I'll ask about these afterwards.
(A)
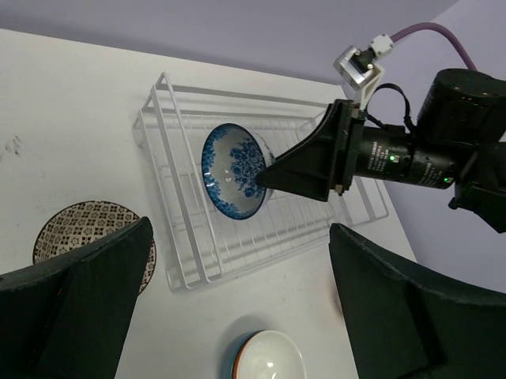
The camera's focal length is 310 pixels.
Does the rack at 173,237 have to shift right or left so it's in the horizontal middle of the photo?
right

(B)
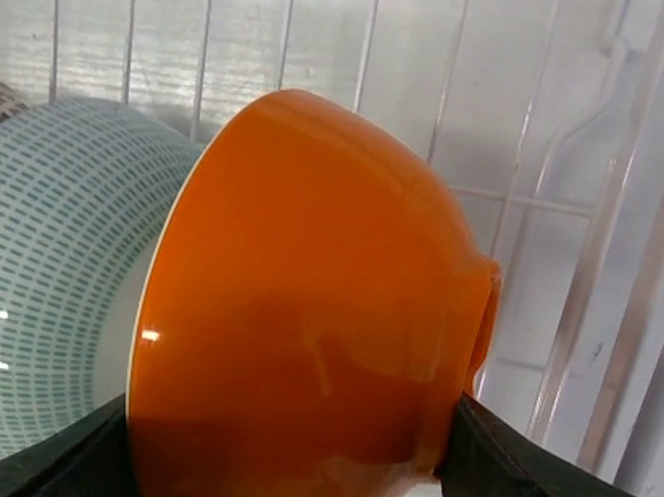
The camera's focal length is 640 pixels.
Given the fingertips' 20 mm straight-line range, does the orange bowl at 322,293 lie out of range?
yes

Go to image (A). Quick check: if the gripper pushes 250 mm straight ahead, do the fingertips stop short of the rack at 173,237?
no

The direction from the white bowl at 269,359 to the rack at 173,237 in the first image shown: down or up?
up

